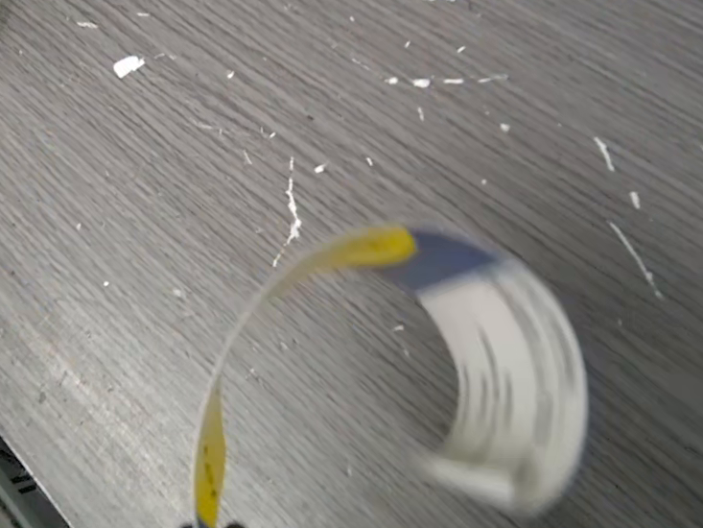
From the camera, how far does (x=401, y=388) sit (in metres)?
0.184

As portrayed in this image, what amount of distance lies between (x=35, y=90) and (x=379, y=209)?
0.129 m

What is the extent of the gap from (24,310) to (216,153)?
0.265 ft

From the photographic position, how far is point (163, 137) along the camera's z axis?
0.202 meters

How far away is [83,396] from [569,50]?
17.1cm

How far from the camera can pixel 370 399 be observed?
18.4cm

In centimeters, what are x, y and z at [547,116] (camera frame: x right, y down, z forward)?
(5.2, -3.9, 18.9)

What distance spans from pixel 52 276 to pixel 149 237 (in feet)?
0.119

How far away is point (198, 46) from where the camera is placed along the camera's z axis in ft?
0.671

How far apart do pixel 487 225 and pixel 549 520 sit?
2.70 inches

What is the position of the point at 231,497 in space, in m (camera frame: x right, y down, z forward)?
(-0.035, 0.060, 0.185)

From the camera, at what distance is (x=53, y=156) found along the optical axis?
0.206m

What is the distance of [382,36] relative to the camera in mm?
197

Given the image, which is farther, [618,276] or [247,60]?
[247,60]

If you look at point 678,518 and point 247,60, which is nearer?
point 678,518

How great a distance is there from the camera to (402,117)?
0.193 meters

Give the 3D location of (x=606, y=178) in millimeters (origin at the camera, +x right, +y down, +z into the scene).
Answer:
(64, -22, 185)

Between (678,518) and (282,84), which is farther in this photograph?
(282,84)

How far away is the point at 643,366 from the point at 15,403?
0.178 meters

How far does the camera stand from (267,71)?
0.200 m

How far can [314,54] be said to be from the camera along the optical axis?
0.654ft
